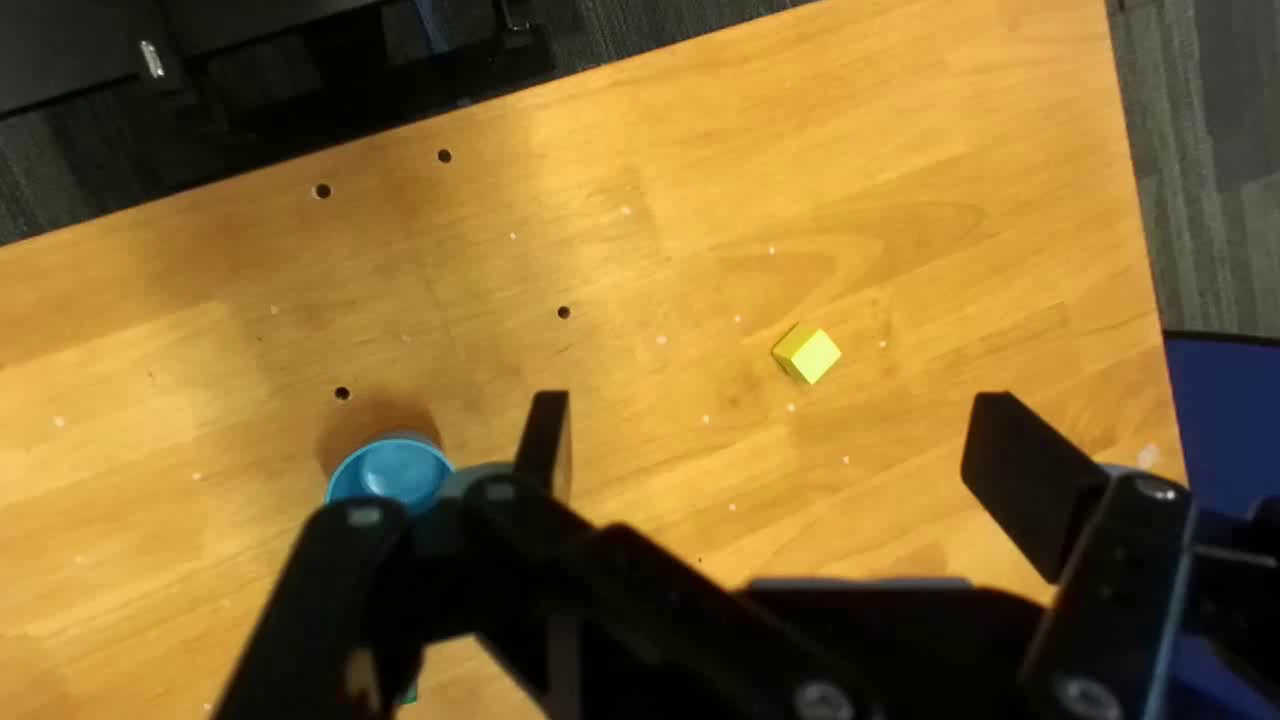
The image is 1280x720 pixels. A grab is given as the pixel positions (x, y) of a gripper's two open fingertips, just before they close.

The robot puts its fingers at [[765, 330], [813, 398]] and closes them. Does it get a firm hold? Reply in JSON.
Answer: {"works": true}

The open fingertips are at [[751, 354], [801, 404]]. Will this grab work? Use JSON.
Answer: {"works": false, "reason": "slips"}

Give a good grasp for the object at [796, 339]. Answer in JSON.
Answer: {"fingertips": [[775, 378], [828, 328]]}

